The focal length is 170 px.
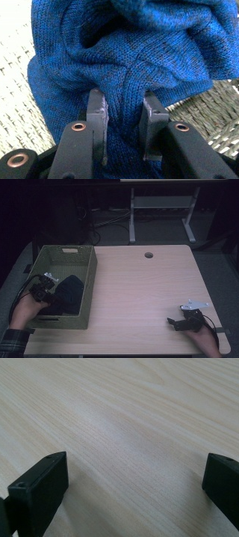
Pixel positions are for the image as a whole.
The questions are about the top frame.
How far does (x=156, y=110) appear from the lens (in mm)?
79

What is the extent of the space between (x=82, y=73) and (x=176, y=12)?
0.055m

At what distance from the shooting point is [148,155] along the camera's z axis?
3.27 inches

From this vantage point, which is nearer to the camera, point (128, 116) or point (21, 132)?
point (128, 116)

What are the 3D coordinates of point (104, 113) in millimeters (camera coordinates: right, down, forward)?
(-7, 11, 78)

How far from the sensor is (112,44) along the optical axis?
86 millimetres

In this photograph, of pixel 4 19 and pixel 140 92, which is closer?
pixel 140 92

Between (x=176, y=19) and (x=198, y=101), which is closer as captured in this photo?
(x=176, y=19)

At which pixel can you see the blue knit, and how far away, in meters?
[127, 54], 0.086 meters

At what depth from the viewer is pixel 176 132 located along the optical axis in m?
0.071

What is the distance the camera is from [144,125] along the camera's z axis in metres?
0.083

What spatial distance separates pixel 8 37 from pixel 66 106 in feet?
0.382

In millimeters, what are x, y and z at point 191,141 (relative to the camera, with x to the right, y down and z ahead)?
(27, 20, 66)

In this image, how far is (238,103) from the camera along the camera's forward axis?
188mm

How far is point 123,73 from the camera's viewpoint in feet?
0.285

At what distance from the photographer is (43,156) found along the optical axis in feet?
0.211

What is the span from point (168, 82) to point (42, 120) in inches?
5.38
